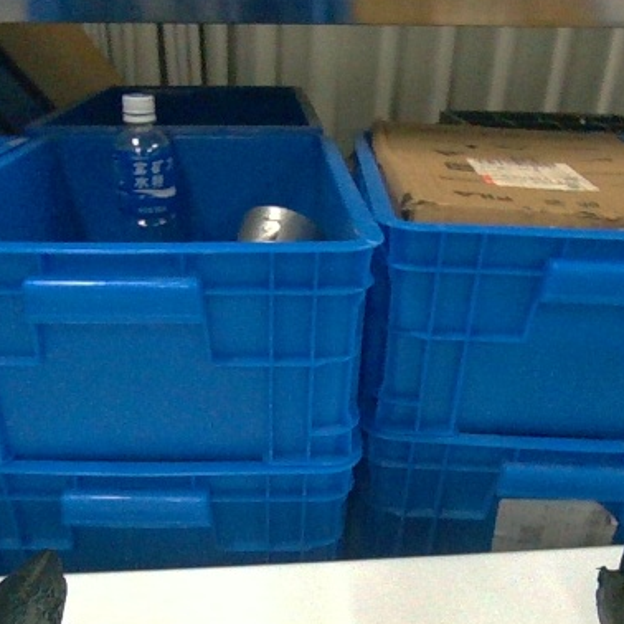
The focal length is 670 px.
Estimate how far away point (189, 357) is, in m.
0.416
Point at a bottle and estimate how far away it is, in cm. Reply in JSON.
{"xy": [146, 164], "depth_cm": 65.2}
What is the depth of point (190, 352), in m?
0.413
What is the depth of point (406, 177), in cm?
53.7
